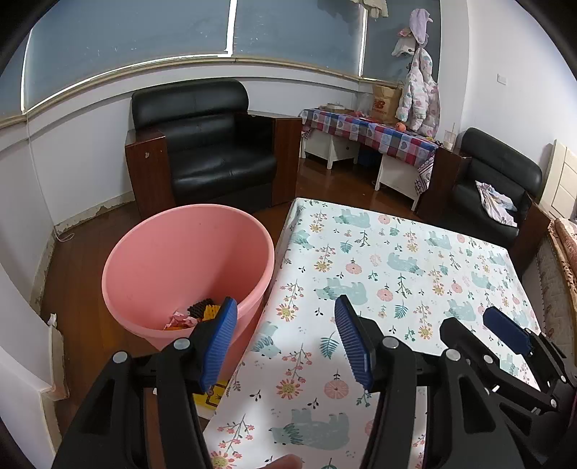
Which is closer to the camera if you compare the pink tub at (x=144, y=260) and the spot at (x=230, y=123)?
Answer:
I'd say the pink tub at (x=144, y=260).
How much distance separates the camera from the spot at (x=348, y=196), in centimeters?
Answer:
157.0 centimeters or so.
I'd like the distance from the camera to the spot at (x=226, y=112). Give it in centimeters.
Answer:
Maybe 126.7 centimeters.
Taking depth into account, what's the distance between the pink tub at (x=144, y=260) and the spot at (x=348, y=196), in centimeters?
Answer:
About 149.2 centimeters, straight-line.
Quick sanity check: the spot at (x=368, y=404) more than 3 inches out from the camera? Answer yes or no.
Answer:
yes
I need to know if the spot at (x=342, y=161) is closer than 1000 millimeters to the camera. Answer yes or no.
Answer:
no
